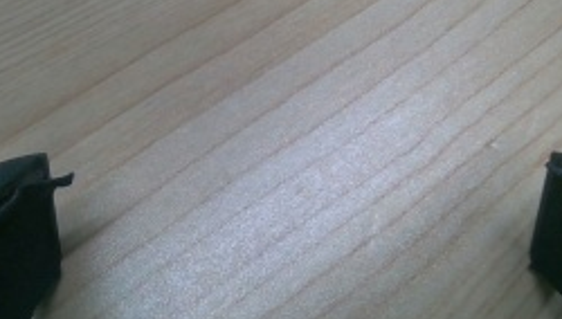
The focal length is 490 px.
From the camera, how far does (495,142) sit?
0.113 meters

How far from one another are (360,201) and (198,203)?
34 mm

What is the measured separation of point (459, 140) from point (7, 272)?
9.4 cm

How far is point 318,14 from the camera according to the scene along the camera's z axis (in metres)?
0.125

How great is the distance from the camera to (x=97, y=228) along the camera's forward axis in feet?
0.324

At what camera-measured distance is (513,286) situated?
3.95 inches

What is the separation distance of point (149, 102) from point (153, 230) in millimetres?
31

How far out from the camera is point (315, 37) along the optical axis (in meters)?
0.122

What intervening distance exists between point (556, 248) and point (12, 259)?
0.287ft

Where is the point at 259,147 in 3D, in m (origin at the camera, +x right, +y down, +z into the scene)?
(-0.005, -0.003, 0.109)

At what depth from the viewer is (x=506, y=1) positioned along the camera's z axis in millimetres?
131

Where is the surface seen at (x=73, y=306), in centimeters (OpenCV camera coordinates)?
(-4.0, 2.9, 9.2)

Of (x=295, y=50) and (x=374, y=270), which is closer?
(x=374, y=270)

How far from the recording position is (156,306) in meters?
0.094

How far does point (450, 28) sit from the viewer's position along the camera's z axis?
12.6 cm

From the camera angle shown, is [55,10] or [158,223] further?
[55,10]

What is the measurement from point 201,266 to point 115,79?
0.162 ft

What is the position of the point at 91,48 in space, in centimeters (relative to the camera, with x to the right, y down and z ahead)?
(-4.7, -2.8, 11.6)

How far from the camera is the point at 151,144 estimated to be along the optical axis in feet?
0.352

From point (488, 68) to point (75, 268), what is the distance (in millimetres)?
105

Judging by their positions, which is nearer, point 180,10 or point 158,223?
point 158,223
